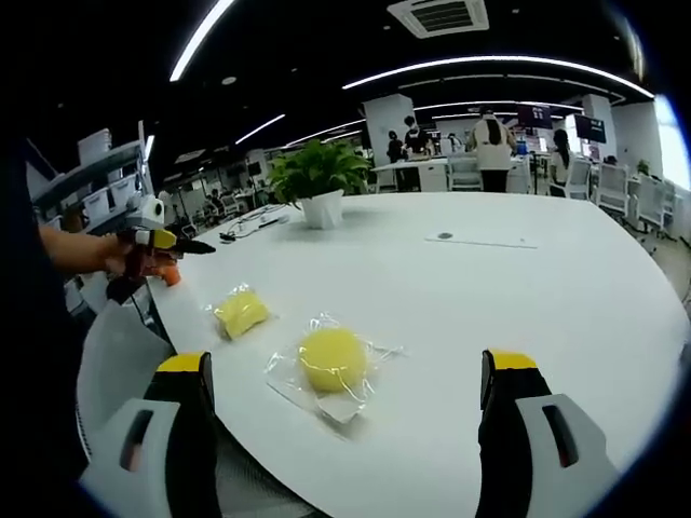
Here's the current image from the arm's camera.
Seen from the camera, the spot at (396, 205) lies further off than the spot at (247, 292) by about 20.9 inches.
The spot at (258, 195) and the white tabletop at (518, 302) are 225.7 inches apart.
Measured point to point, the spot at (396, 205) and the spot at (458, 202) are 10.3 inches apart.
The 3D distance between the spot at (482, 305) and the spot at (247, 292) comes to 16.2 inches.
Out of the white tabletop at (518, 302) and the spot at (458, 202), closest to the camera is the white tabletop at (518, 302).
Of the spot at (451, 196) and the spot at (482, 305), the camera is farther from the spot at (451, 196).
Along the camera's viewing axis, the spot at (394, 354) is 10.4 inches out.
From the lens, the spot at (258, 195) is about 205.5 inches away.
